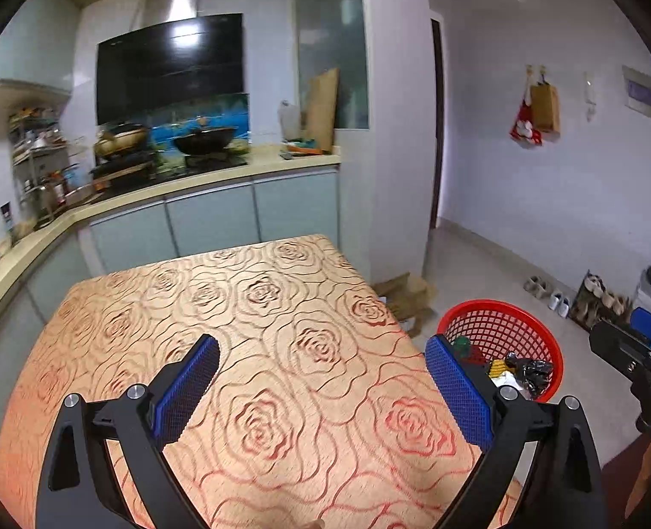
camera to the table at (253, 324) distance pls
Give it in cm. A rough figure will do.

~34 centimetres

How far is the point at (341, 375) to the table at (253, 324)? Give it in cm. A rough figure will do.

~14 centimetres

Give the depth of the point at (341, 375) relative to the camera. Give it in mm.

~269 millimetres

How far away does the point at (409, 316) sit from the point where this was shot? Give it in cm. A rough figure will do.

~110 centimetres

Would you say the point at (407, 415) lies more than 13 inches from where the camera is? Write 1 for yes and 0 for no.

0

